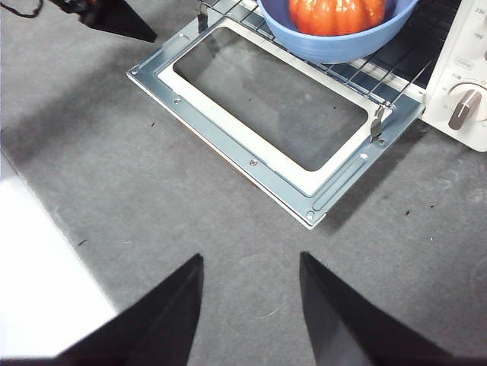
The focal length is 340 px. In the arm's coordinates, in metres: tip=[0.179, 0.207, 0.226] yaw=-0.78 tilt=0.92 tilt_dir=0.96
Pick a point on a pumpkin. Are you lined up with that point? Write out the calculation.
Pumpkin: pixel (335, 13)
Going straight down, the gripper lands at: (298, 334)
Offset right in the picture ~ 0.056 m
Offset up in the picture ~ 0.224 m
Picture right, in the arm's axes = (cos(yaw), sin(yaw)) = (cos(-0.78), sin(-0.78)) = (0.711, -0.703)
Picture up, in the arm's axes = (-sin(yaw), cos(yaw)) = (0.703, 0.711)
Move = offset right * picture right + offset up * picture up = 0.056 * (0.711, -0.703) + 0.224 * (0.703, 0.711) = (0.197, 0.120) m
New position = tip + move = (0.179, 0.207) + (0.197, 0.120) = (0.376, 0.327) m
Distance to move = sqrt(0.197**2 + 0.120**2) = 0.231 m
Lined up (within 0.02 m)? 0.231 >= 0.02, so no
